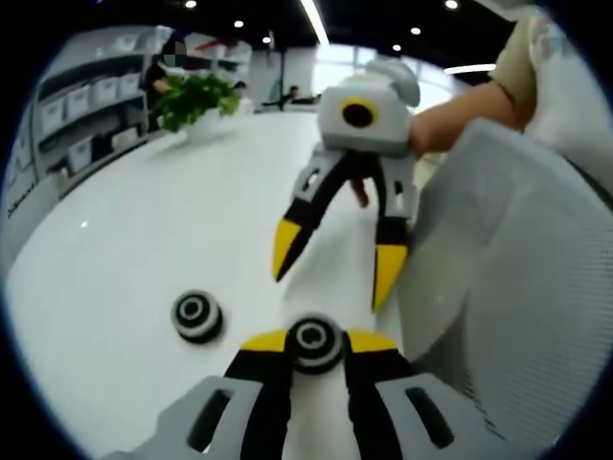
Can you tell how far the wheel at 315,343 is from the camera? Tell me briefly. -> 4.8 inches from the camera.
What distance separates the surface at 191,89 from the camera? Tell me briefly. -> It's roughly 18.3 inches from the lens.
depth of the surface at 472,129
Tell me briefly. -> The depth is 6.0 inches.
What's the depth to the surface at 295,82? Tell me briefly. -> Its depth is about 152.4 inches.
Which object has the greater depth, the surface at 390,247 or the surface at 277,84? Tell me briefly. -> I think the surface at 277,84.
the depth at the surface at 256,87? Tell me briefly. -> Estimated at 149.6 inches.
Quick one: depth of the surface at 180,277? Tell me briefly. -> Somewhere near 6.8 inches.
